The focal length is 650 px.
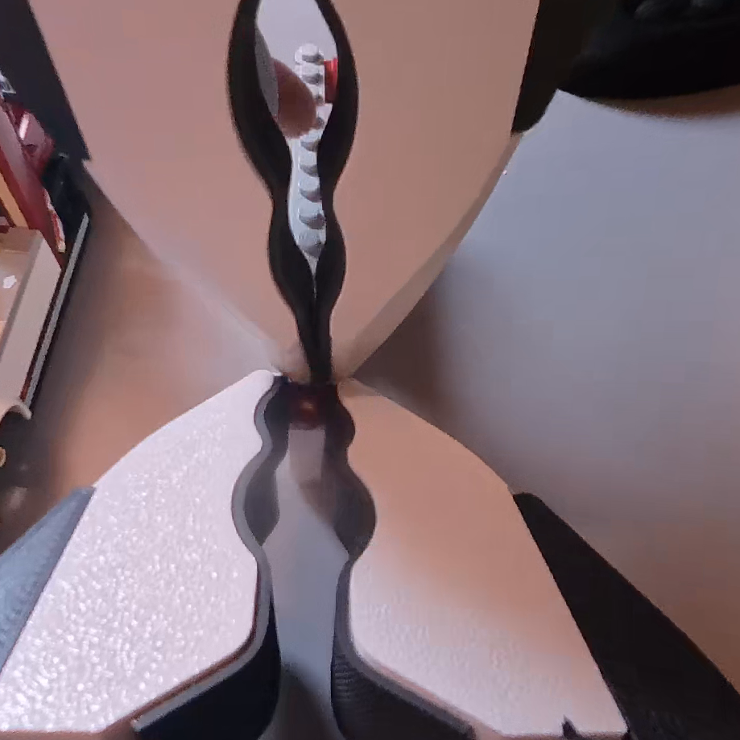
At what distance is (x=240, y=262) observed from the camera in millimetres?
100

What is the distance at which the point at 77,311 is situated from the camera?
18.0cm

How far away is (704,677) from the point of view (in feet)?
0.231

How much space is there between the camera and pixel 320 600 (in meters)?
0.148

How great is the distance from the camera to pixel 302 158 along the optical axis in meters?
0.178

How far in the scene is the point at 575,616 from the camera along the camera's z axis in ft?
0.251

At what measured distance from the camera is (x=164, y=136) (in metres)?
0.087

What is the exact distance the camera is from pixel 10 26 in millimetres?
77
